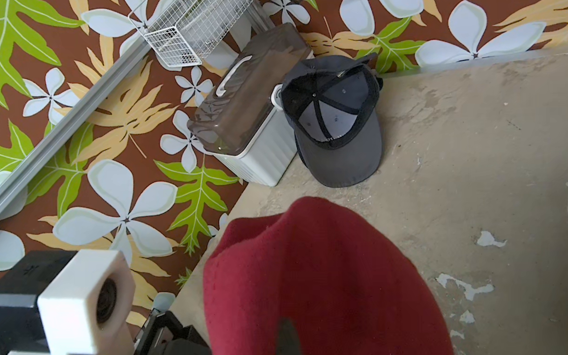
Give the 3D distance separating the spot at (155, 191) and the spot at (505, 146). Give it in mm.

Around 692 millimetres.

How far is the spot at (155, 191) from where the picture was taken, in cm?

Depth: 73.9 centimetres.

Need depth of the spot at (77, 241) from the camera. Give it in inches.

Roughly 25.4 inches.

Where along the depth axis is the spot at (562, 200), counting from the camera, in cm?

Roughly 40.2 centimetres.

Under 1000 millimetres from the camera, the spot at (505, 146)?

yes

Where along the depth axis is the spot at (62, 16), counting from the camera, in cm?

57.2 centimetres or so.

